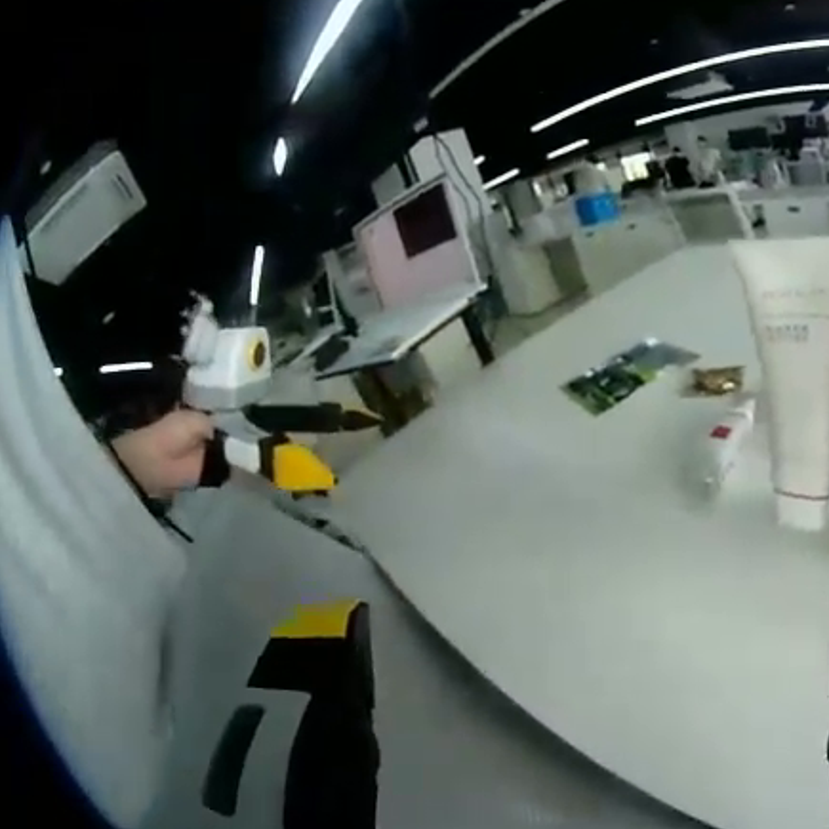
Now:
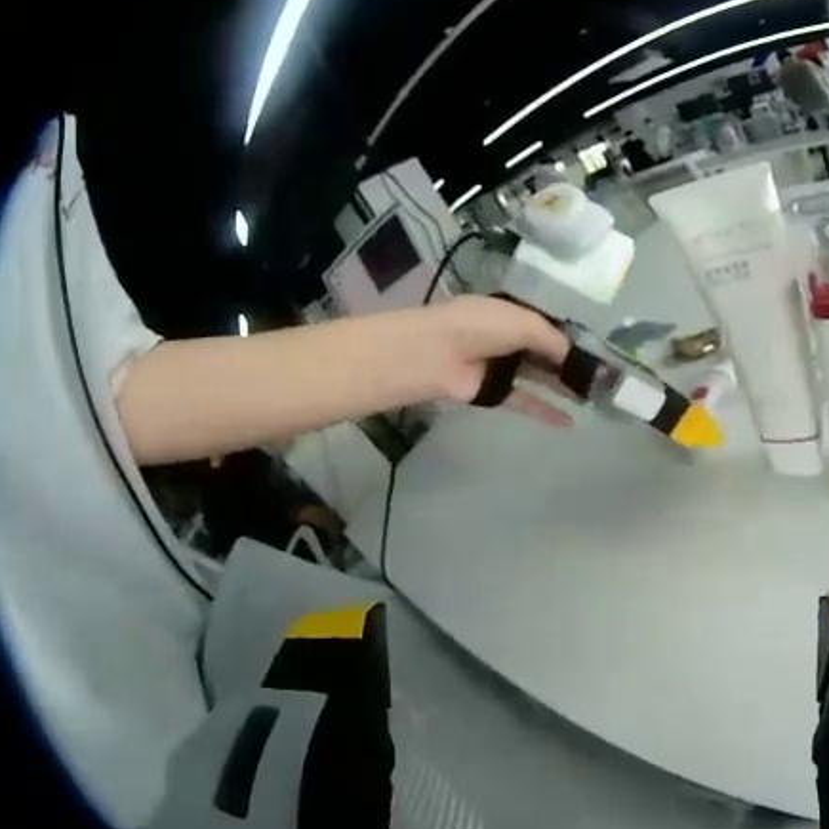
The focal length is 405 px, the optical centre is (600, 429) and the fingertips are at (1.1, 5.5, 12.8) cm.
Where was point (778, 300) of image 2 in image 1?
[826, 367]
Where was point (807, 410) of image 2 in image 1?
[825, 472]
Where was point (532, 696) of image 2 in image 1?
[503, 693]
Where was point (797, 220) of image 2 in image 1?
out of view
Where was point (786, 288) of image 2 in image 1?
out of view
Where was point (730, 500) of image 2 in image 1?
[731, 540]
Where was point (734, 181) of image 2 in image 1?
[812, 249]
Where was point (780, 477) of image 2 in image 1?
[783, 527]
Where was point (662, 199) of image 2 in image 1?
[740, 248]
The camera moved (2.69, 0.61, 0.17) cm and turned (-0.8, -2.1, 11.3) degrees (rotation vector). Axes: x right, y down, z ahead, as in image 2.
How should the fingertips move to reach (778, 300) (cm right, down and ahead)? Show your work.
Same point in image 1: (826, 367)
Lens distortion: too large to triangulate
Estimated depth ~ 17.4 cm
Right of the camera ~ 8.6 cm
Down from the camera ~ -6.2 cm
Offset = (right, down, depth) - fingertips = (8.6, -6.2, 17.4) - (1.1, 5.5, 12.8) = (7.5, -11.7, 4.6) cm
Would closing now pinch that exact spot? no
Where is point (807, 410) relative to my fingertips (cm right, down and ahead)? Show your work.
Same point in image 1: (825, 472)
Lens distortion: too large to triangulate
Estimated depth ~ 20.8 cm
Right of the camera ~ 11.7 cm
Down from the camera ~ -1.1 cm
Offset = (right, down, depth) - fingertips = (11.7, -1.1, 20.8) - (1.1, 5.5, 12.8) = (10.6, -6.6, 8.0) cm
Would closing now pinch that exact spot? no
